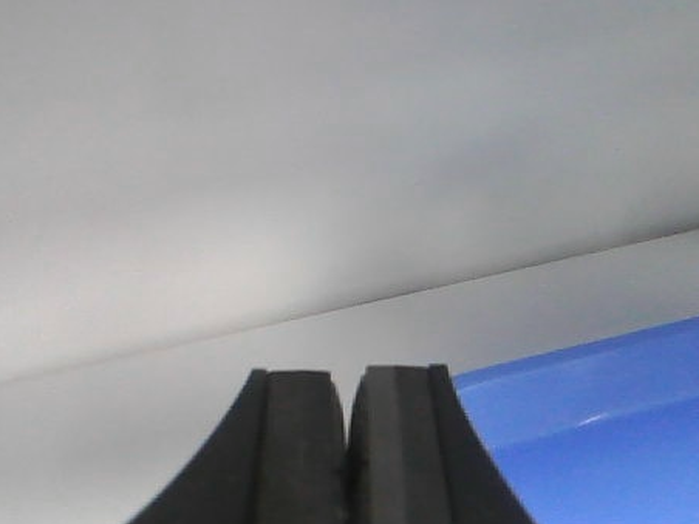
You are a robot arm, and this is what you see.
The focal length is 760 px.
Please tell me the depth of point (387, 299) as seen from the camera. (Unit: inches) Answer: About 22.2 in.
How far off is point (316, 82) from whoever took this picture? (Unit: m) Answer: I'd estimate 0.509 m.
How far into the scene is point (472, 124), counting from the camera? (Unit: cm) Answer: Estimated at 53.9 cm.
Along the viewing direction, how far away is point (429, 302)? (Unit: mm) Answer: It's roughly 546 mm from the lens.
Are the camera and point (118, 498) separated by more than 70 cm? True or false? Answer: False
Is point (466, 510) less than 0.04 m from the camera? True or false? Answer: False
